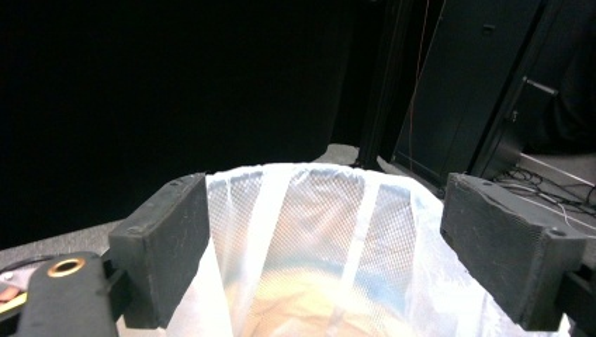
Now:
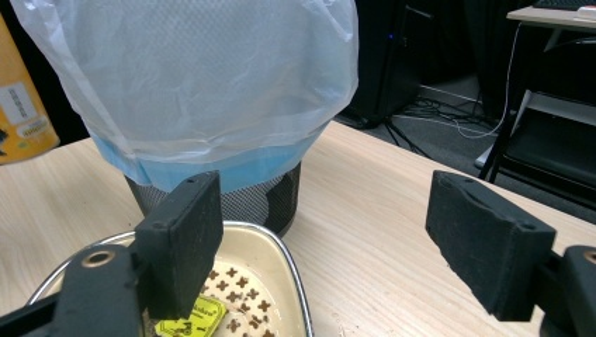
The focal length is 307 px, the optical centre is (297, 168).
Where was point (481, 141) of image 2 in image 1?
[595, 242]
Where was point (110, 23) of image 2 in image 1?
out of view
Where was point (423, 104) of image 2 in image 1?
[520, 177]
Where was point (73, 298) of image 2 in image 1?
on the gripper
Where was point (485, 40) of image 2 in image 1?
out of view
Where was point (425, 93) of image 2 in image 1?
[524, 163]
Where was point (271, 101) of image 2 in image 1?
out of view
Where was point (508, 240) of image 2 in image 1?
on the gripper
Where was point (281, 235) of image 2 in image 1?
out of view
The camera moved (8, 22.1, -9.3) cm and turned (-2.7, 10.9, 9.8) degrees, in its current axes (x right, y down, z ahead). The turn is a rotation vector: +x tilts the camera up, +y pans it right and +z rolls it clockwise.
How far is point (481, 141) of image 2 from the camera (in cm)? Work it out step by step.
Match in image 1: (595, 242)
Lens distortion: small
Corrected for the turn = (595, 242) rotated by (2.7, -10.9, -9.8) degrees = (503, 178)
Shift in y = 178 - 141 = 37 px
Pixels from centre = 178 - 168 = 10 px
Depth = (focal length · move down - pixels from centre · move ahead) / shift = (307 · 22.1 - 10 · (-9.3)) / 37 = (6784.7 - (-93)) / 37 = 6877.7 / 37 = 185.9 cm
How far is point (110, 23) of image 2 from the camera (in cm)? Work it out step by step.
Match in image 1: out of view, so can't triangulate
Estimated depth ≈ 16.5 cm
